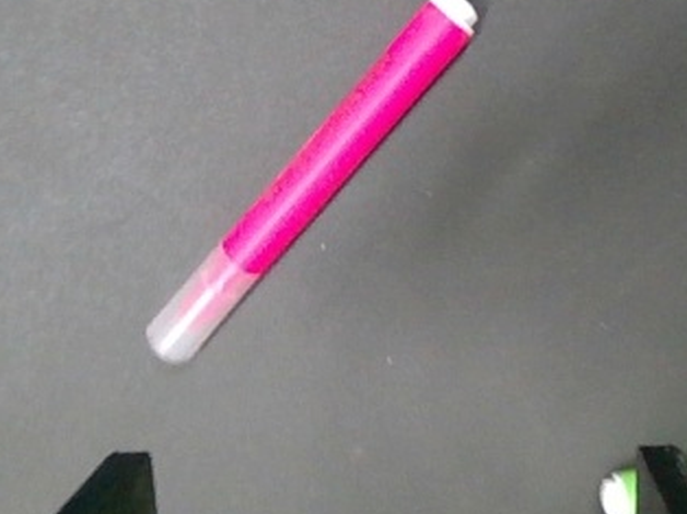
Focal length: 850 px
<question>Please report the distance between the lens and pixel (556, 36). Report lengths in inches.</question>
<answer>About 9.4 inches.</answer>
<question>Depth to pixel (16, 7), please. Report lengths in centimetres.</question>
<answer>About 24.3 centimetres.</answer>
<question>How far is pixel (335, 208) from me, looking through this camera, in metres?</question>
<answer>About 0.256 metres.</answer>
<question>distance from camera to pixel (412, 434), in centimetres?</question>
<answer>About 27.6 centimetres.</answer>
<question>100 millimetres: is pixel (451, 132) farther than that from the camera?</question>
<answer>Yes.</answer>
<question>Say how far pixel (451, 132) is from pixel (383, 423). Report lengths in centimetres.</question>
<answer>About 9.5 centimetres.</answer>
